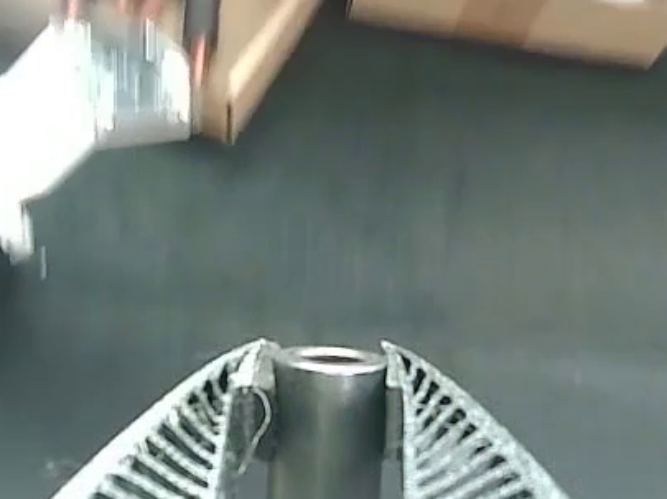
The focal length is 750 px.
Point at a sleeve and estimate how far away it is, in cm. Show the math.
Pixel: (330, 480)
Edges: (269, 468), (381, 472)
Size in the image = √((381 − 269)² + (472 − 468)²) = 112 px
Real size ≈ 1.9 cm
Distance from the camera = focal length × real size / size in the image = 750 × 1.9 / 112 = 12.7 cm
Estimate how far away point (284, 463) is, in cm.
12.6
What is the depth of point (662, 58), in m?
0.463
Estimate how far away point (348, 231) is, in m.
0.382
